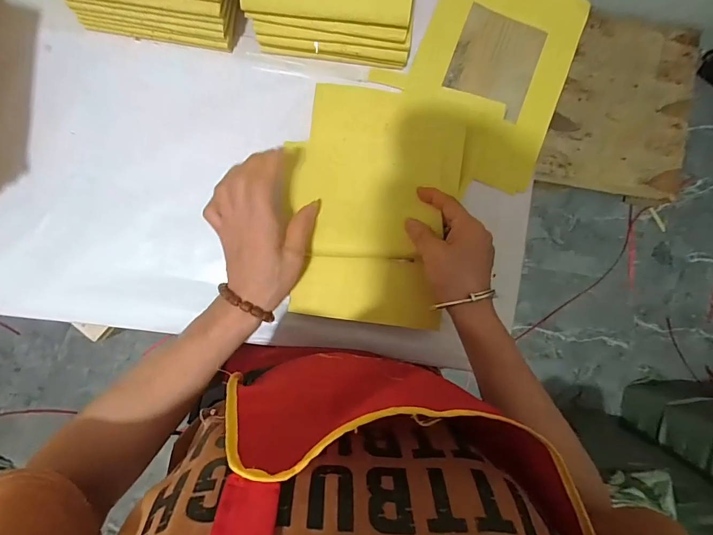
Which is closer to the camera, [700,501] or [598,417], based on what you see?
[700,501]

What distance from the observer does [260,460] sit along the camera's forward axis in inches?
7.55

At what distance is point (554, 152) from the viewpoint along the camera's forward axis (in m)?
1.294

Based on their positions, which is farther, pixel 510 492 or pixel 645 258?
pixel 645 258

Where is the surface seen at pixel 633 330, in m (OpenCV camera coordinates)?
(0.980, 0.223, 1.468)

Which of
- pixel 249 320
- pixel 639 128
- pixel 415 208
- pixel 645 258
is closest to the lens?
pixel 249 320

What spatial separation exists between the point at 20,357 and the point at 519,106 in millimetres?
1566

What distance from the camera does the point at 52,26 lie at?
1.336ft

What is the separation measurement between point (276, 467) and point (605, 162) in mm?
1456

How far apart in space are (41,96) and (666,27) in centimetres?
179.6

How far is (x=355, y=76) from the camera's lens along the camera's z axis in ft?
1.441

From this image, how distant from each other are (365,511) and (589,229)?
58.59 inches

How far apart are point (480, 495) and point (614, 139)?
4.725ft

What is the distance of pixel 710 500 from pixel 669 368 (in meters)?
0.456

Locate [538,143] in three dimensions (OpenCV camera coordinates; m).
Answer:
(0.197, -0.135, 0.447)

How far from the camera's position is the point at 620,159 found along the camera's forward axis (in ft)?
4.276

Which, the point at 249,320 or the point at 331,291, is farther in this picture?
the point at 331,291

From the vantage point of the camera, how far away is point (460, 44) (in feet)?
1.472

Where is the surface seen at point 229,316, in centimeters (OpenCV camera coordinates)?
(-10.5, 4.1, 32.8)

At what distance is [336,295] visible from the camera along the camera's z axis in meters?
0.409

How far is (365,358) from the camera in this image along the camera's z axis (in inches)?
13.82

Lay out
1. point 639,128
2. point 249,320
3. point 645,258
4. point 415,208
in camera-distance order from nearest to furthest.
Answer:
point 249,320 < point 415,208 < point 639,128 < point 645,258

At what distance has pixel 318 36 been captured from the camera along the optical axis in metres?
0.402
